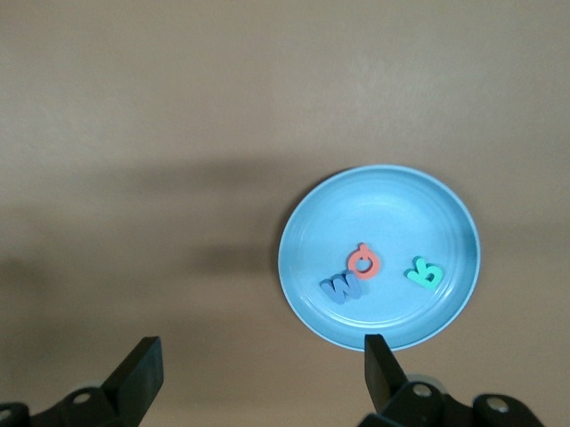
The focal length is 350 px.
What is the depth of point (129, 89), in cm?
34.3
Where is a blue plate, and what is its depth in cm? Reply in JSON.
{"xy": [396, 209], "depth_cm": 34.7}
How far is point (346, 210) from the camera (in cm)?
35.0
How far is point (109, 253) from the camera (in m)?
0.39
